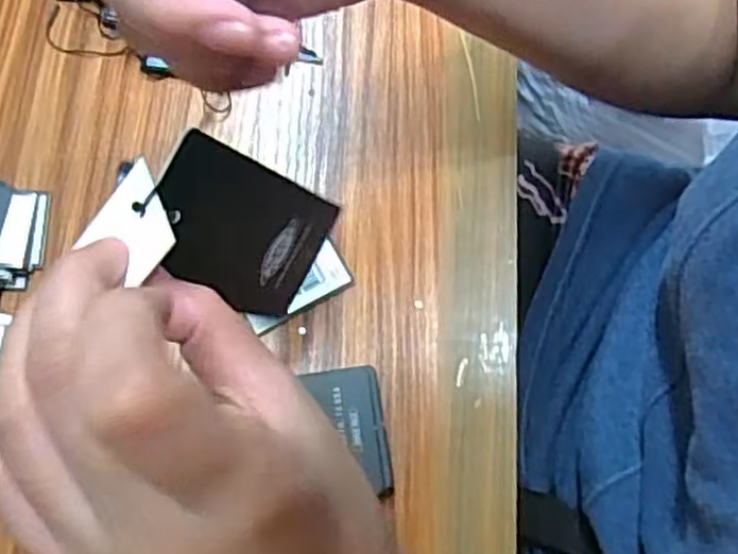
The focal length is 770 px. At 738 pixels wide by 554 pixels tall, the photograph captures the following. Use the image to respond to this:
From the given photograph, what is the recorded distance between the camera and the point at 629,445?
0.36 m

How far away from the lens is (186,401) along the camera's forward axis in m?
0.14

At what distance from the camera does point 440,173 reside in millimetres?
373

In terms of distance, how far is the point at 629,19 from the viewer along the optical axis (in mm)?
298

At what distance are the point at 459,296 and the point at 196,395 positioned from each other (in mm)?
229

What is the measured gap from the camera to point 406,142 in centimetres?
37.5

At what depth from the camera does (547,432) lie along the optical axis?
42.2 cm

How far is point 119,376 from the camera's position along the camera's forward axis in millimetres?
133

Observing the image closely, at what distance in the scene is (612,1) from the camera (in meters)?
0.29

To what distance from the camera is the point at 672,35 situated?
311mm

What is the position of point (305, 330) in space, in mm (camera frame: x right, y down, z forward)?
(-30, 22, 348)

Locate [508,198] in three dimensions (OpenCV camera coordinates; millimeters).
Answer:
(66, -40, 373)

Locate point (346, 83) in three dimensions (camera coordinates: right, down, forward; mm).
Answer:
(-12, -100, 380)
